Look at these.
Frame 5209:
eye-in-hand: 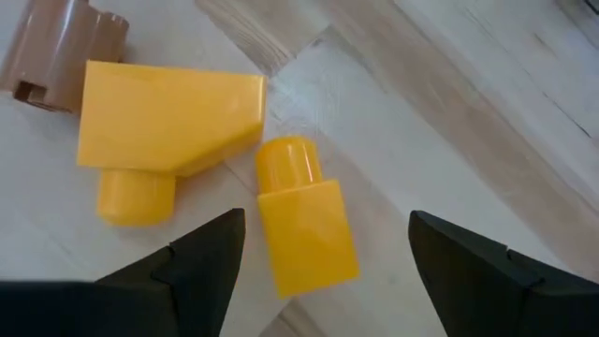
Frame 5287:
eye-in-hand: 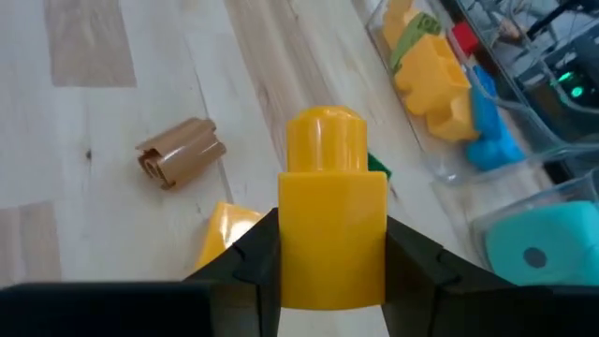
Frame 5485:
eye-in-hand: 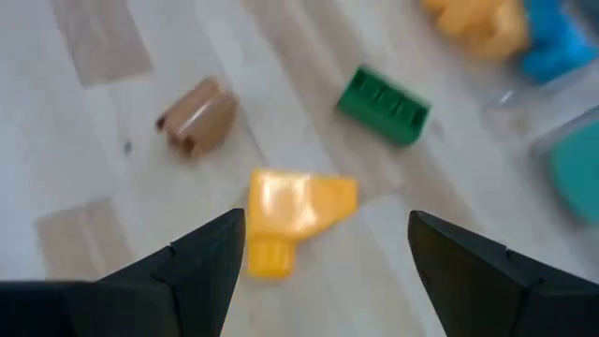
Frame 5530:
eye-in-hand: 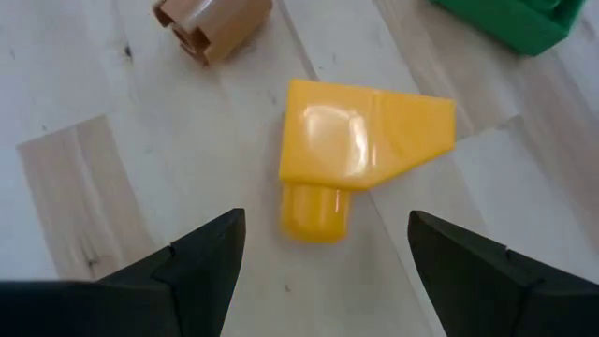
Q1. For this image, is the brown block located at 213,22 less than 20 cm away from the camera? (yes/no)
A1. Yes

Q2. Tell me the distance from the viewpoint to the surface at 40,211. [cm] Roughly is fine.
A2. The surface at 40,211 has a depth from the camera of 13 cm.

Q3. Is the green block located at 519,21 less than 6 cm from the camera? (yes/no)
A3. No

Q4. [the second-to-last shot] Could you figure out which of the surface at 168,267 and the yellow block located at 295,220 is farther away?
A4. Of the surface at 168,267 and the yellow block located at 295,220, the one sitting further away is the yellow block located at 295,220.

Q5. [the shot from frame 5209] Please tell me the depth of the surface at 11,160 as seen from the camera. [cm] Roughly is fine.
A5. Looking through the camera, the surface at 11,160 is about 13 cm away.

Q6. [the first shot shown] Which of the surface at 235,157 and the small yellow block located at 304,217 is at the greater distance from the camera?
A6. Depth comparison of the surface at 235,157 and the small yellow block located at 304,217: the farther is the surface at 235,157.

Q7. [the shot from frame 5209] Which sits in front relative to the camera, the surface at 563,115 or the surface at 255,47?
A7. Weighing the surface at 563,115 against the surface at 255,47 for camera distance, the nearer is the surface at 255,47.

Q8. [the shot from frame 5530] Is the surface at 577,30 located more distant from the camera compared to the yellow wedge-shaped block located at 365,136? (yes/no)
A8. Yes

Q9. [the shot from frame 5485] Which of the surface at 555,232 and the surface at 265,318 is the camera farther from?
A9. Seen from the camera, of the surface at 555,232 and the surface at 265,318 the further one is the surface at 555,232.

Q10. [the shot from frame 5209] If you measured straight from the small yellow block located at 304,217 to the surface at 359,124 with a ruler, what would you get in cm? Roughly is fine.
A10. Taking depth into account, the small yellow block located at 304,217 and the surface at 359,124 are 6 cm apart.

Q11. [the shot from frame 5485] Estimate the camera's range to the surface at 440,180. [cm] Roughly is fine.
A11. The surface at 440,180 has a depth from the camera of 24 cm.

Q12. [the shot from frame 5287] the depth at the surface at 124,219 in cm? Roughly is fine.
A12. The depth at the surface at 124,219 is 17 cm.

